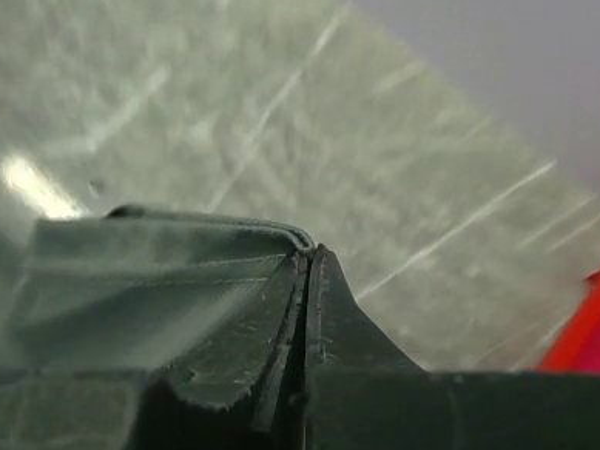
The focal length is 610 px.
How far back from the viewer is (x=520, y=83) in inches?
19.82

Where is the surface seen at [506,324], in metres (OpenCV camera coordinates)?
(0.168, 0.081, 0.490)

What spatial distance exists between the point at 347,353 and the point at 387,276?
0.414 metres

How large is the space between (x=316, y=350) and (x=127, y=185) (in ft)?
1.443

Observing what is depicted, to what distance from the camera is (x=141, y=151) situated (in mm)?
510

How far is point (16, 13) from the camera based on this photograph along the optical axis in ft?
1.776

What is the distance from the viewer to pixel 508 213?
1.710ft

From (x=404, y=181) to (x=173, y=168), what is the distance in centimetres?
19.6

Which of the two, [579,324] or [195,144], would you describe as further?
[195,144]

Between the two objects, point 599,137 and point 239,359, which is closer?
point 239,359

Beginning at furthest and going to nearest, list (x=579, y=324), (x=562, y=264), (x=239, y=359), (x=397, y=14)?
1. (x=397, y=14)
2. (x=562, y=264)
3. (x=579, y=324)
4. (x=239, y=359)

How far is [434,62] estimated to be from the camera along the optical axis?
556 mm

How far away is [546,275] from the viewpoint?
506 mm

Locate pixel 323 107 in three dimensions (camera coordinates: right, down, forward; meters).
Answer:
(0.021, -0.106, 0.538)

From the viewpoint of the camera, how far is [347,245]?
500mm

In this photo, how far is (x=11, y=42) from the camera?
1.744ft

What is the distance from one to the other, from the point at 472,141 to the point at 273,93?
0.185m

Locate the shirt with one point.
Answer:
(134, 270)
